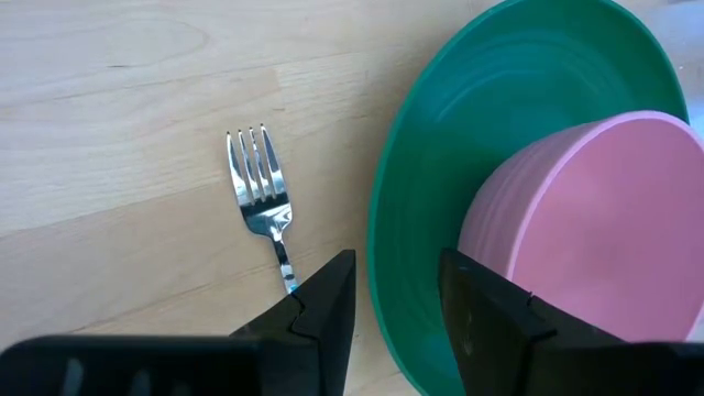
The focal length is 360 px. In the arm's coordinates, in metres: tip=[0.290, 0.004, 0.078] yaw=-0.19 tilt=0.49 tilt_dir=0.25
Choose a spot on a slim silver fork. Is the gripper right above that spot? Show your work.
Slim silver fork: pixel (260, 189)
Spot straight below the gripper: (306, 219)
Error right in the image ≈ -0.022 m
Error up in the image ≈ 0.016 m
Image right, in the arm's axes = (cos(yaw), sin(yaw)) = (cos(-0.19), sin(-0.19)) = (0.982, -0.189)
Image up, in the arm's axes = (-sin(yaw), cos(yaw)) = (0.189, 0.982)
Move = error right × image right + error up × image up = -0.022 × (0.982, -0.189) + 0.016 × (0.189, 0.982) = (-0.019, 0.020) m
Goal = tip + move = (0.290, 0.004) + (-0.019, 0.020) = (0.271, 0.024) m
Length of the move = √((-0.019)² + 0.020²) = 0.028 m
Lined up (within 0.02 m)? 0.028 ≥ 0.02, so no
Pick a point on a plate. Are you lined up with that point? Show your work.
Plate: pixel (441, 143)
Spot straight below the gripper: (306, 219)
Error right in the image ≈ 0.077 m
Error up in the image ≈ 0.038 m
Image right, in the arm's axes = (cos(yaw), sin(yaw)) = (cos(-0.19), sin(-0.19)) = (0.982, -0.189)
Image up, in the arm's axes = (-sin(yaw), cos(yaw)) = (0.189, 0.982)
Move = error right × image right + error up × image up = 0.077 × (0.982, -0.189) + 0.038 × (0.189, 0.982) = (0.083, 0.023) m
Goal = tip + move = (0.290, 0.004) + (0.083, 0.023) = (0.373, 0.027) m
Length of the move = √(0.083² + 0.023²) = 0.086 m
Lined up (within 0.02 m)? 0.086 ≥ 0.02, so no
